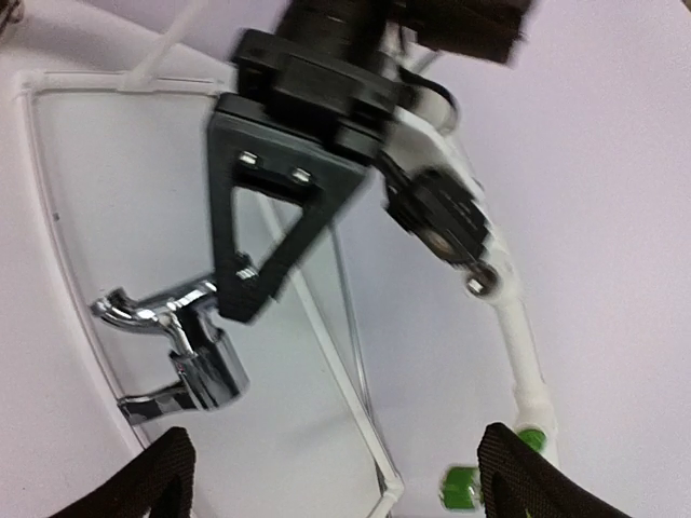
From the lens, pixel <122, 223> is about 434 millimeters away.
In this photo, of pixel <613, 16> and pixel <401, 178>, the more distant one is pixel <613, 16>.
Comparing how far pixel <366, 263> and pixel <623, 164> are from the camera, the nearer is pixel <623, 164>.
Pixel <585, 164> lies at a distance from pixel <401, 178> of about 545 millimeters.
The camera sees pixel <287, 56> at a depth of 115 millimeters.
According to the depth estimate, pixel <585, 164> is 531 millimeters from the camera.
